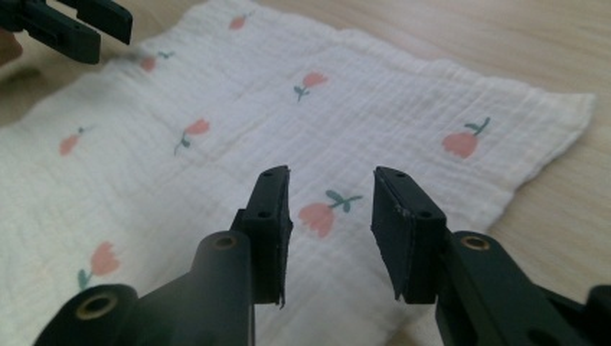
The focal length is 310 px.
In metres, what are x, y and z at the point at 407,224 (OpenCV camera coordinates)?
(0.024, 0.012, 0.074)

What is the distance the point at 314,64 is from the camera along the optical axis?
20.2 cm

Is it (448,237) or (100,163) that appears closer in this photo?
(448,237)

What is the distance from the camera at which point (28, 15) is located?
0.185 m

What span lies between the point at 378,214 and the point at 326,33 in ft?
0.537

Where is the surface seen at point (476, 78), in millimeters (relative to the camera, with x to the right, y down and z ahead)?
(94, -51, 170)

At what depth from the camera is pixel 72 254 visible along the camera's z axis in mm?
156

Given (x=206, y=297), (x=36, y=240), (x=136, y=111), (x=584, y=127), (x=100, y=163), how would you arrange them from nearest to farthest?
(x=206, y=297) < (x=584, y=127) < (x=36, y=240) < (x=100, y=163) < (x=136, y=111)

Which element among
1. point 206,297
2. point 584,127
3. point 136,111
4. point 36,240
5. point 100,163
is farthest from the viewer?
point 136,111

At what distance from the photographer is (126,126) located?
203 mm

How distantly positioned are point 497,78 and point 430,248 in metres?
0.138

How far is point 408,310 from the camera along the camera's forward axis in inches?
4.53

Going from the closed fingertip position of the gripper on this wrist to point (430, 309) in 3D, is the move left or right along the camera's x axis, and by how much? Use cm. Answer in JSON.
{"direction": "right", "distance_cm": 3.7}

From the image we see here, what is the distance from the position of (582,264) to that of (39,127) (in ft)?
1.037

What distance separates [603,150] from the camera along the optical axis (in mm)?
135

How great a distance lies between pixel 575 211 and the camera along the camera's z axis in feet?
0.404

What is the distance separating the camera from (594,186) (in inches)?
5.00

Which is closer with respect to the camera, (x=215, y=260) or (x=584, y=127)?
(x=215, y=260)

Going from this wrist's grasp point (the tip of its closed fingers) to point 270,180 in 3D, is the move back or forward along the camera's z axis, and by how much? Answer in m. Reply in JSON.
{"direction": "back", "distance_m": 0.021}

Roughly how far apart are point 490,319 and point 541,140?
0.129 meters

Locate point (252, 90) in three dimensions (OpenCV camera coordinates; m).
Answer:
(-0.033, -0.053, 0.200)

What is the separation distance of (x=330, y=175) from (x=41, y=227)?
0.526 ft

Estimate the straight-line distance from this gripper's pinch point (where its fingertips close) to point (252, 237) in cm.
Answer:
4.6

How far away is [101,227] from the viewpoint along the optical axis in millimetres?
162

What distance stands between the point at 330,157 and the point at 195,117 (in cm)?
9.3

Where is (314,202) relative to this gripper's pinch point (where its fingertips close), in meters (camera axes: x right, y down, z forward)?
(-0.004, 0.007, 0.035)

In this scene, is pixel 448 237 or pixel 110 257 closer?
pixel 448 237
